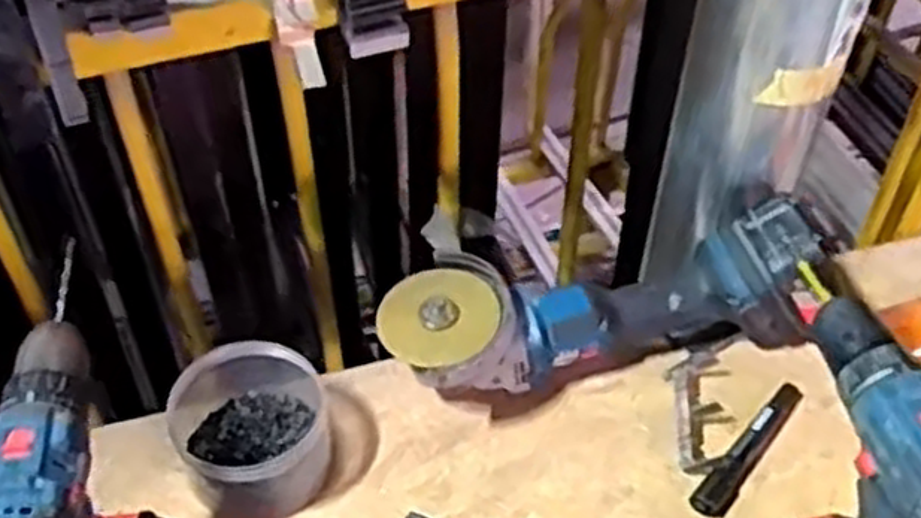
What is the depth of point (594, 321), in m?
0.767
